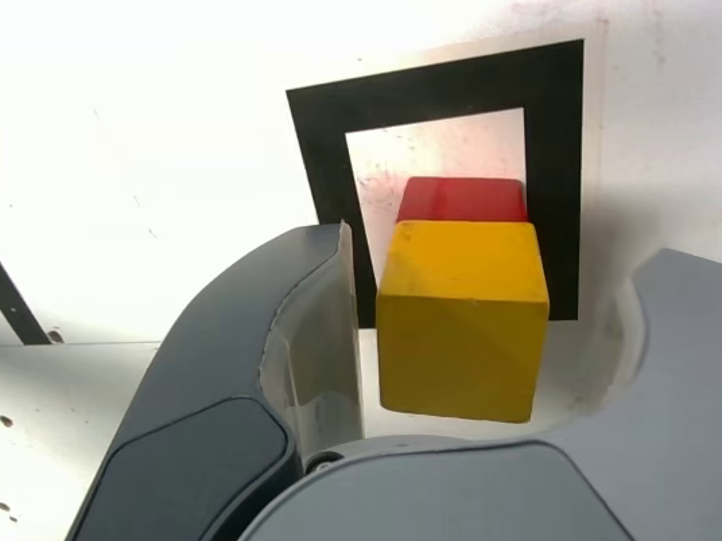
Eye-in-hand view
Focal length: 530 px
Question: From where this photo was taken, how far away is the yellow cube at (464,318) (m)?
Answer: About 0.127 meters.

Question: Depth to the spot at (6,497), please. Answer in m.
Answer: About 0.386 meters.

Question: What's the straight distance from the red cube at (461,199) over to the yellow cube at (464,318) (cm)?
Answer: About 6.0 centimeters.

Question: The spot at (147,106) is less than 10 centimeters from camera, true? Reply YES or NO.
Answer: NO.

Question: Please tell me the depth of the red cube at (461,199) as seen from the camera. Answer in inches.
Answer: About 6.9 inches.

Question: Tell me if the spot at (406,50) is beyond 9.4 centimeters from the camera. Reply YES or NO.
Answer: YES.

